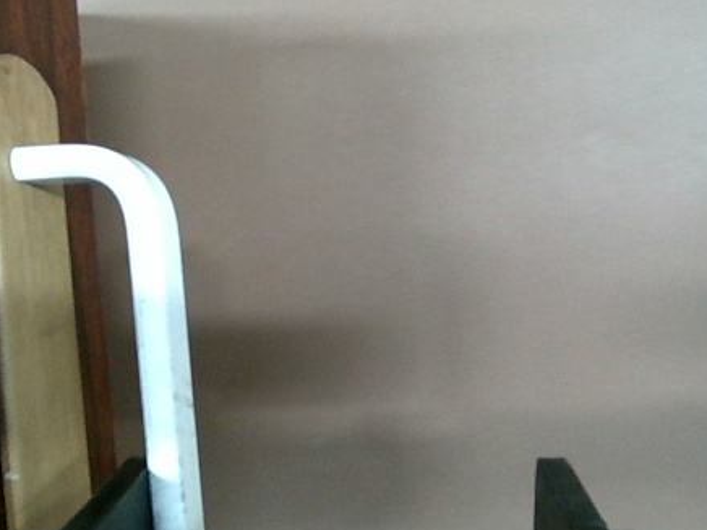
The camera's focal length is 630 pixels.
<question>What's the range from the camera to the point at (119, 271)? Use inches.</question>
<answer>About 11.6 inches from the camera.</answer>
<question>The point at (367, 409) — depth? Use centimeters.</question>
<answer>The point at (367, 409) sits about 28.9 centimeters away.</answer>
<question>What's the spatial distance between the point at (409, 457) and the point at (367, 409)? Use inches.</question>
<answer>About 1.2 inches apart.</answer>
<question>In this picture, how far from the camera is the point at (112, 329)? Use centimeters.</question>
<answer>Roughly 29.7 centimeters from the viewpoint.</answer>
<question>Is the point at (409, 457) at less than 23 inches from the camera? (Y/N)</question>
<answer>Y</answer>
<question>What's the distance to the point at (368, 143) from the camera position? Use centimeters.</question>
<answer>It's about 28.5 centimeters away.</answer>
